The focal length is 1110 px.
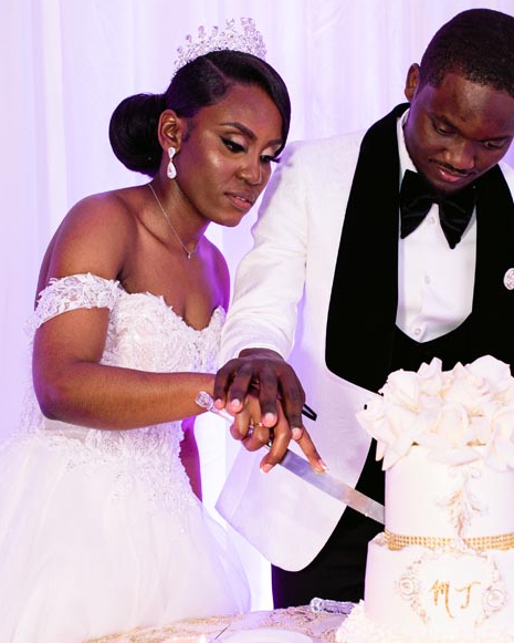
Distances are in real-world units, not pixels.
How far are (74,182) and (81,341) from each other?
1.19 metres

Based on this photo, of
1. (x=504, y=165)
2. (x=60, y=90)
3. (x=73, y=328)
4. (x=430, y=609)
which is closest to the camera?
(x=430, y=609)

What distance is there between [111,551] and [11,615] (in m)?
0.24

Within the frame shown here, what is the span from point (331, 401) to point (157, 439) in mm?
405

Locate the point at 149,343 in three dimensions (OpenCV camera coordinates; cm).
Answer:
(-24, 5, 253)

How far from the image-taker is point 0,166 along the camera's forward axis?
3.39 metres

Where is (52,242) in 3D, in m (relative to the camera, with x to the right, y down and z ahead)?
(-0.47, -0.18, 2.57)

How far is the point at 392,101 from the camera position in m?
3.55

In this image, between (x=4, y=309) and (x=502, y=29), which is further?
(x=4, y=309)

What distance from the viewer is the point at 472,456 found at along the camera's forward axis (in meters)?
1.35

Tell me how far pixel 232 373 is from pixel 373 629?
1.72 feet

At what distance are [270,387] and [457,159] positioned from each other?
0.87 metres

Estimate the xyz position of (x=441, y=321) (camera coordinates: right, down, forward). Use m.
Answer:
(0.43, 0.00, 2.62)

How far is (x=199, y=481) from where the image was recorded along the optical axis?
281 cm

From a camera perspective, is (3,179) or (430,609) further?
(3,179)

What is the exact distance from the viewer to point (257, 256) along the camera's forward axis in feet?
8.31

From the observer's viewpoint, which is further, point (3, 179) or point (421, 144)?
point (3, 179)

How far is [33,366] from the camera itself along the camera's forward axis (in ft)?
7.82

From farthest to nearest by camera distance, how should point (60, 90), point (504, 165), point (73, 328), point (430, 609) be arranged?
point (60, 90) → point (504, 165) → point (73, 328) → point (430, 609)

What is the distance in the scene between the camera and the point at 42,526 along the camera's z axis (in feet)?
7.44

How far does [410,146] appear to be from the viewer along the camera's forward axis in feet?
8.31

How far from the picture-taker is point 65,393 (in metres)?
2.30

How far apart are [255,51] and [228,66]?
0.14 m
